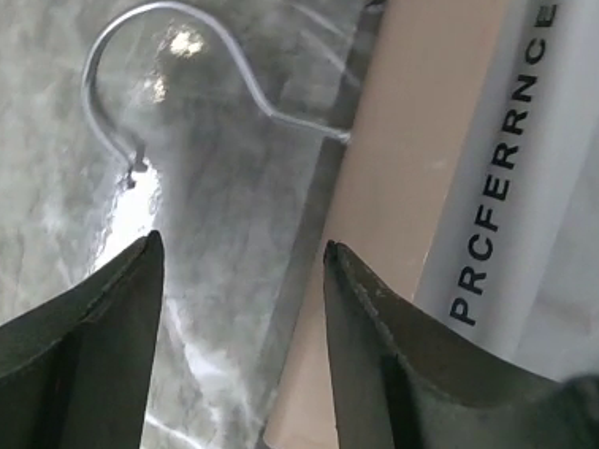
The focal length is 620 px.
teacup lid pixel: teacup lid not visible
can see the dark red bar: no
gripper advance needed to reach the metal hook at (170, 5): 2.5 inches
